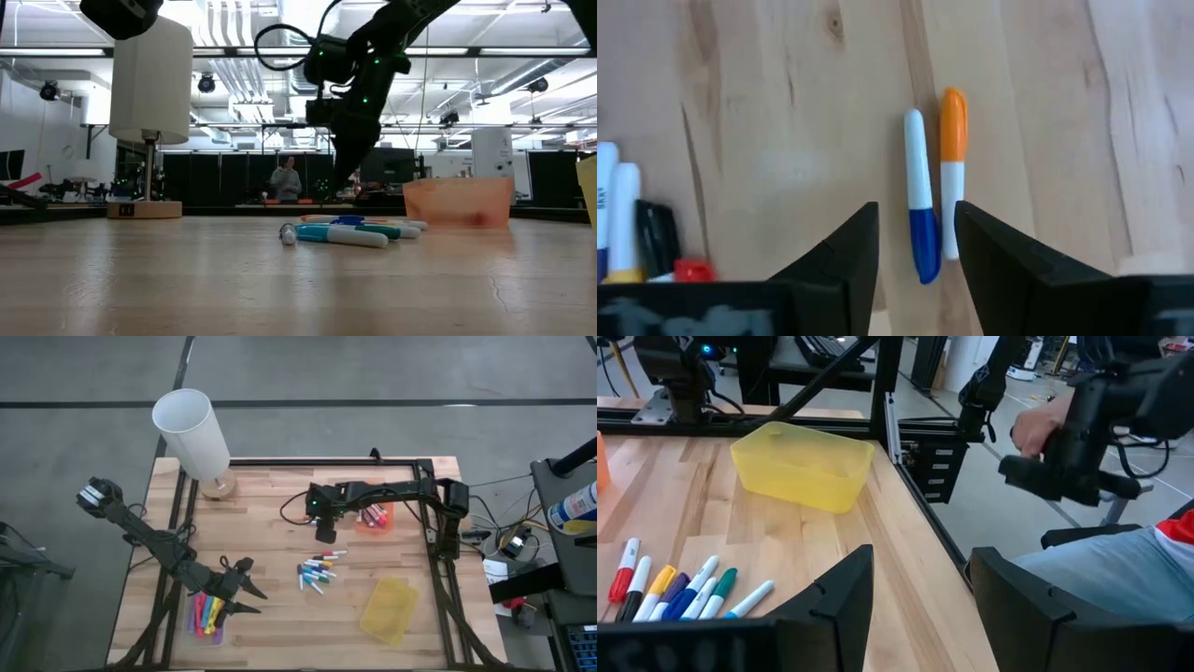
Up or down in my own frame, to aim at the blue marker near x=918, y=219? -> down
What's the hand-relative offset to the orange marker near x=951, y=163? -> 1.9 cm right; 0.3 cm up; 5.1 cm forward
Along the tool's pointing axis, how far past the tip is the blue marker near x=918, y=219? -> 4.0 cm
